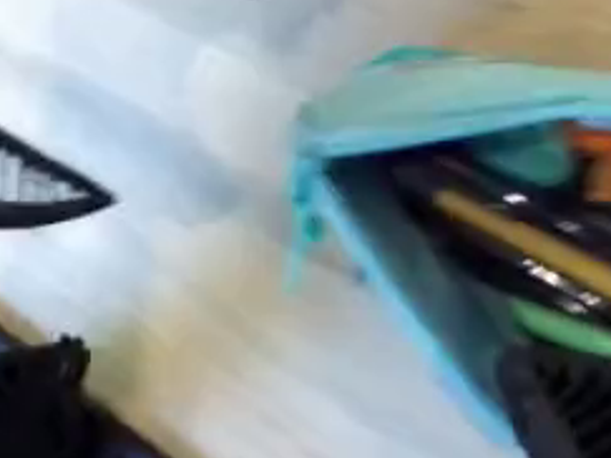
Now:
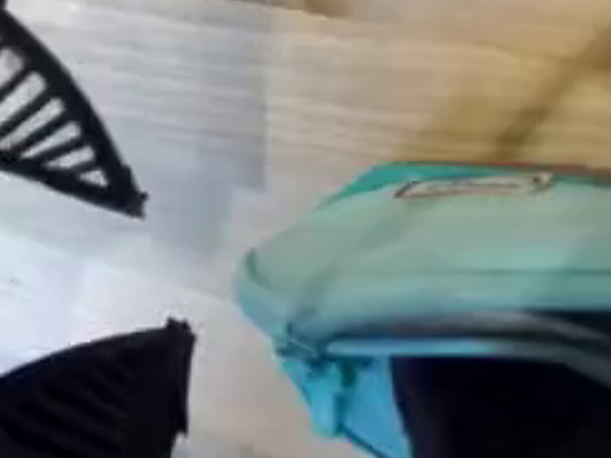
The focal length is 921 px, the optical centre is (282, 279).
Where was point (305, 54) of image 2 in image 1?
out of view
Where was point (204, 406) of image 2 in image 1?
[259, 164]
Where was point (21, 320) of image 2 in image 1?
[144, 81]
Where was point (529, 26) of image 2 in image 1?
out of view
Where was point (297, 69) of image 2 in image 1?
out of view
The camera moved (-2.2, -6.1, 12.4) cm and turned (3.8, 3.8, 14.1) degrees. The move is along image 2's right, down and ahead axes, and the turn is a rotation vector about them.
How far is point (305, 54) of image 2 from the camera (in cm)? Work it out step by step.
Same point in image 1: out of view, so can't triangulate
Estimated depth: about 27.4 cm
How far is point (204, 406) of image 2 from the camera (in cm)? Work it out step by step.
Same point in image 1: (259, 164)
Lens distortion: small
Corrected for the turn = (259, 164) rotated by (-3.8, -3.8, -14.1) degrees = (179, 241)
Disparity in y = 241 - 406 = -165 px
Pixels from centre = 241 - 279 = -38 px
Depth = (focal length * move down - pixels from centre * move ahead) / disparity = (921 * (-6.1) - (-38) * 12.4) / (-165) = (-5618.1 - (-471.2)) / (-165) = -5146.9 / (-165) = 31.2 cm
